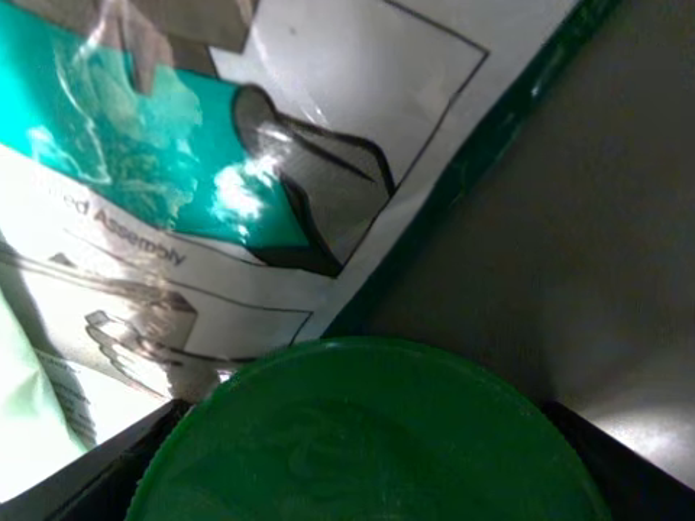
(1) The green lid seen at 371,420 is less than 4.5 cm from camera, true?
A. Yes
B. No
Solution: B
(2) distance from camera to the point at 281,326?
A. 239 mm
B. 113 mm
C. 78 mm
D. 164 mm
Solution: C
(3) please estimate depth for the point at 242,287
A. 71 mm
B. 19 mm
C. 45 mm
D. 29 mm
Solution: A
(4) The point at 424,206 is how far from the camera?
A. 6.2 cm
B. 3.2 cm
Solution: A
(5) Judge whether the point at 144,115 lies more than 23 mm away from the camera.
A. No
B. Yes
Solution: B
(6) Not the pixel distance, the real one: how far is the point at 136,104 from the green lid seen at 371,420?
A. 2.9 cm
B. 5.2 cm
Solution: B
